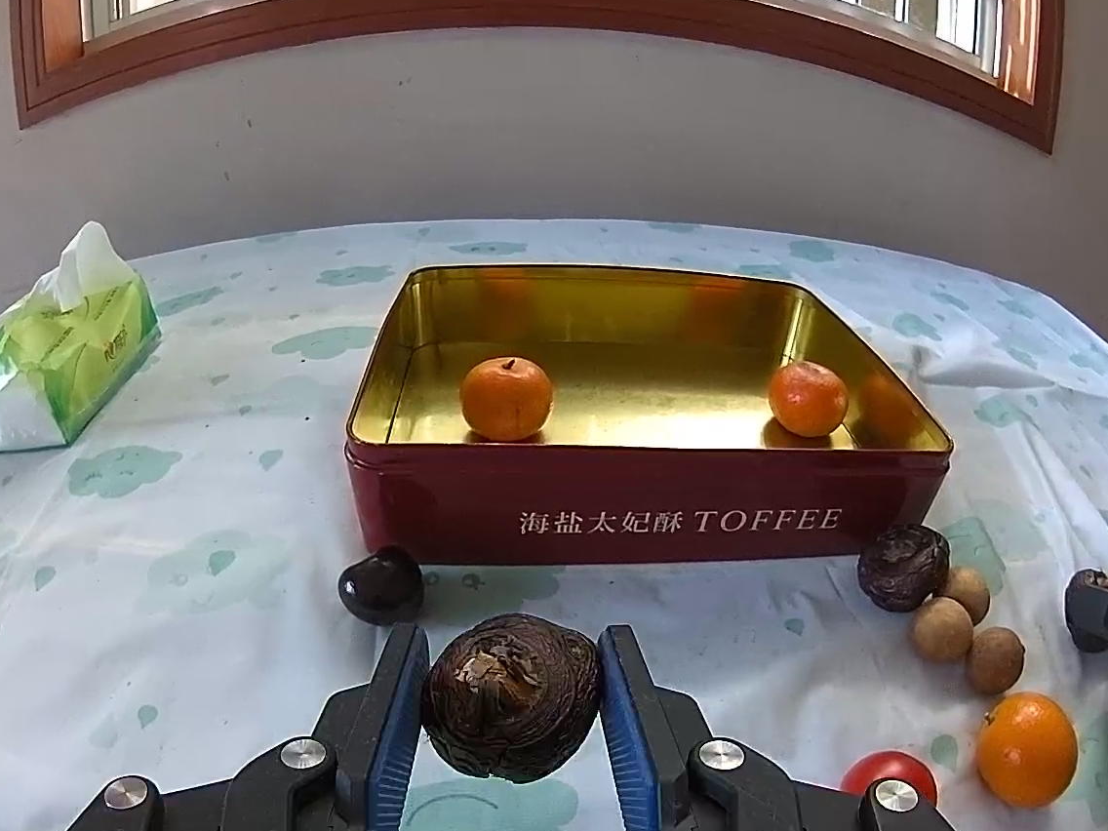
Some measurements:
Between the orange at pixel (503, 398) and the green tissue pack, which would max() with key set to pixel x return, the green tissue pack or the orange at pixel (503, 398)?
The orange.
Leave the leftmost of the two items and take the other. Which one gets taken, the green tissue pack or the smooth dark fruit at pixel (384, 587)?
The smooth dark fruit.
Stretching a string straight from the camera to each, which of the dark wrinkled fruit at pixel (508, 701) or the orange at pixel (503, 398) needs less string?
The dark wrinkled fruit.
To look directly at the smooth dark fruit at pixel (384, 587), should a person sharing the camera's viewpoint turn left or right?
Left.
